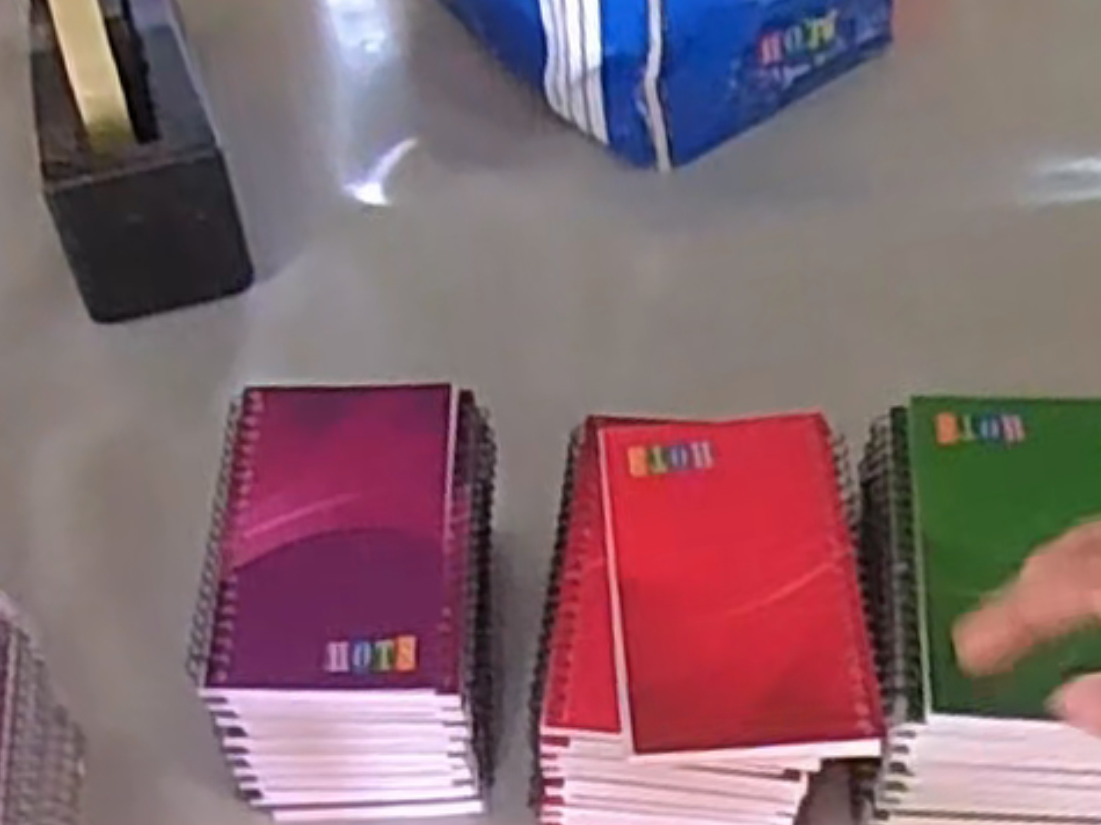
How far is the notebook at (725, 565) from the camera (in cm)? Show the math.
Edges: (741, 418), (741, 756)
Real size: about 11.5 cm
Apparent size = 756 - 418 = 338 px
Focal length: about 1570 px
Distance from the camera = focal length * real size / apparent size = 1570 * 11.5 / 338 = 53.4 cm
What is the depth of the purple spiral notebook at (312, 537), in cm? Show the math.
Edges: (328, 385), (328, 689)
Real size: about 10.9 cm
Apparent size = 689 - 385 = 304 px
Distance from the camera = focal length * real size / apparent size = 1570 * 10.9 / 304 = 56.3 cm
